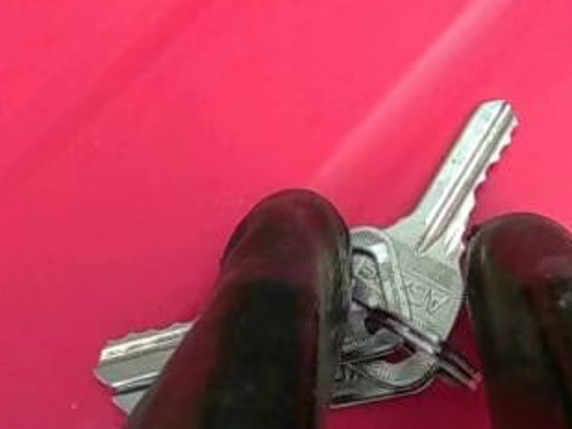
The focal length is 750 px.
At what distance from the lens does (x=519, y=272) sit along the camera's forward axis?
83 mm

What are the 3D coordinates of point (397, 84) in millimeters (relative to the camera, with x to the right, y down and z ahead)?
(17, -20, 115)

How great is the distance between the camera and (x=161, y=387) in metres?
0.064

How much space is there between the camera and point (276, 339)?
0.212 ft

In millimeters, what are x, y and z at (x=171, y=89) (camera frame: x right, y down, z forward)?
(-18, -20, 120)

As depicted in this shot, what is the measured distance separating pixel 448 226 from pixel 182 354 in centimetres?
5.5

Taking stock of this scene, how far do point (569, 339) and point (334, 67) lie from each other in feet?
0.216

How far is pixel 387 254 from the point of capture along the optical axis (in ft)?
0.365

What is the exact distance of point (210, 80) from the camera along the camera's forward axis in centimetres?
11.9

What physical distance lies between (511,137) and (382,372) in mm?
40

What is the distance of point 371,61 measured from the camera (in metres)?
0.117

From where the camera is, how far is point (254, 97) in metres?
0.118

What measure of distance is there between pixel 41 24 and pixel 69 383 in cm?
5.8

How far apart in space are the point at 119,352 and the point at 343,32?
0.060m

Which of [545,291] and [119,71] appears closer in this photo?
[545,291]

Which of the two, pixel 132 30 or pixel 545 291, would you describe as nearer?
pixel 545 291

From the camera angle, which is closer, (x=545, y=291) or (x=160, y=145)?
(x=545, y=291)

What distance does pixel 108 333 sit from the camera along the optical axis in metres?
0.111

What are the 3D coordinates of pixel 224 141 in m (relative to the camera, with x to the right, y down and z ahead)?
(-0.009, -0.011, 0.116)

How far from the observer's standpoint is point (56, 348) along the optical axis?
11.1 cm
